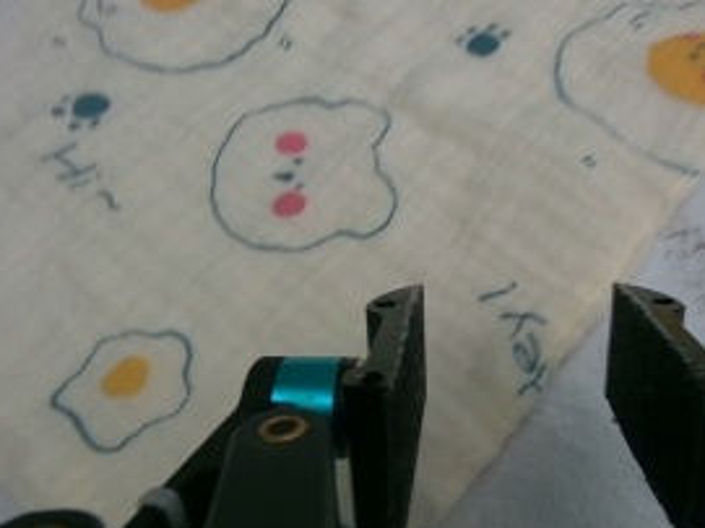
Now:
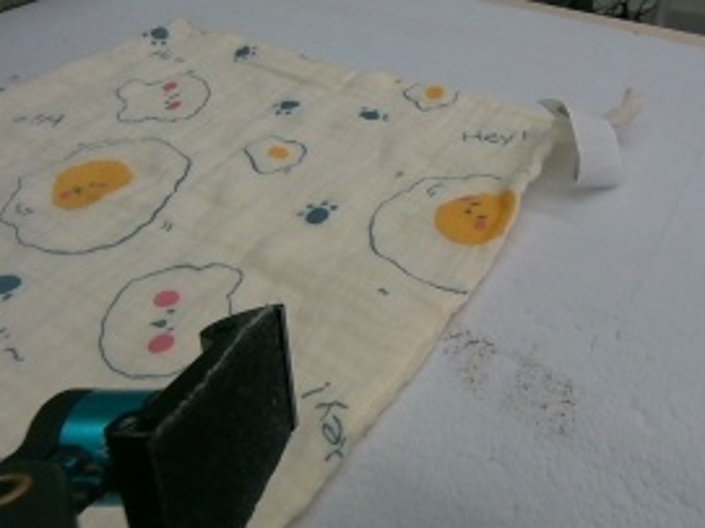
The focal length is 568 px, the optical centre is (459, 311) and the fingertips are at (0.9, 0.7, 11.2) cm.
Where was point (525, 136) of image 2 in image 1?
out of view
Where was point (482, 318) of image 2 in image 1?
out of view
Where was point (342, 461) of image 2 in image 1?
[538, 397]
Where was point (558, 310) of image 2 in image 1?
out of view
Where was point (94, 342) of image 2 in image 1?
[205, 194]
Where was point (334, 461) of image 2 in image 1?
[529, 397]
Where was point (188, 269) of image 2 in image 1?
[317, 105]
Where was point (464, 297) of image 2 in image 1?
[694, 180]
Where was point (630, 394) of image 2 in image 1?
out of view
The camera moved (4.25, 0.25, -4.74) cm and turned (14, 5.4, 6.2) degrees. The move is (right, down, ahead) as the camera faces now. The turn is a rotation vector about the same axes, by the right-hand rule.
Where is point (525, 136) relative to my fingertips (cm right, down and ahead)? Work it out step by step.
Match in image 1: out of view, so can't triangulate
Depth ≈ 28.2 cm
Right of the camera = (x - centre x) · depth / focal length = (525 - 459) · 28.2 / 568 = 3.3 cm
Down from the camera = (y - centre y) · depth / focal length = (136 - 311) · 28.2 / 568 = -8.7 cm
Offset = (right, down, depth) - fingertips = (3.3, -8.7, 28.2) - (0.9, 0.7, 11.2) = (2.4, -9.4, 17.0) cm
Is that point where the fingertips would close? no
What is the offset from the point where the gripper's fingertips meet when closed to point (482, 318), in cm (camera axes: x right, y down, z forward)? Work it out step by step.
Match in image 1: out of view, so can't triangulate
Depth ≈ 19.8 cm
Right of the camera = (x - centre x) · depth / focal length = (482 - 459) · 19.8 / 568 = 0.8 cm
Down from the camera = (y - centre y) · depth / focal length = (318 - 311) · 19.8 / 568 = 0.2 cm
Offset = (right, down, depth) - fingertips = (0.8, 0.2, 19.8) - (0.9, 0.7, 11.2) = (-0.1, -0.5, 8.6) cm
Is that point where the fingertips would close? no
